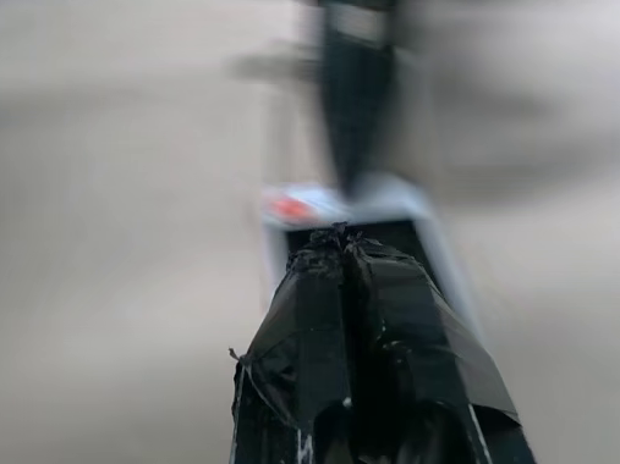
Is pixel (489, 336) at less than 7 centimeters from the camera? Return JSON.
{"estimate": false}
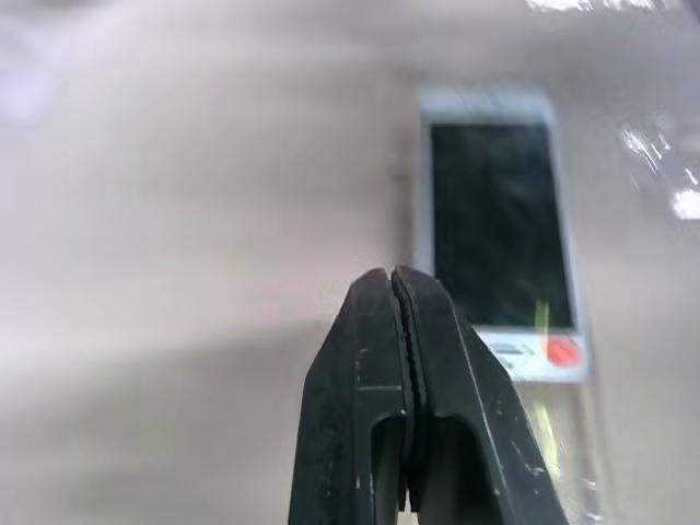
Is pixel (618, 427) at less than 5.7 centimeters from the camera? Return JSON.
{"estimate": false}
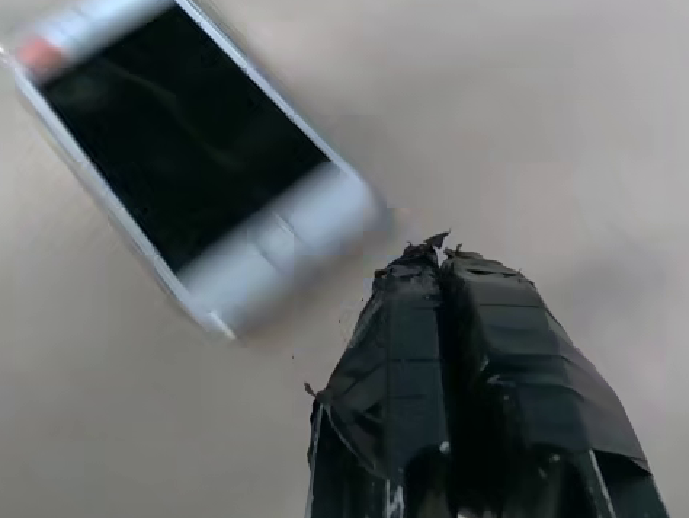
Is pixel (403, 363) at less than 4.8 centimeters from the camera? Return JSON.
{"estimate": false}
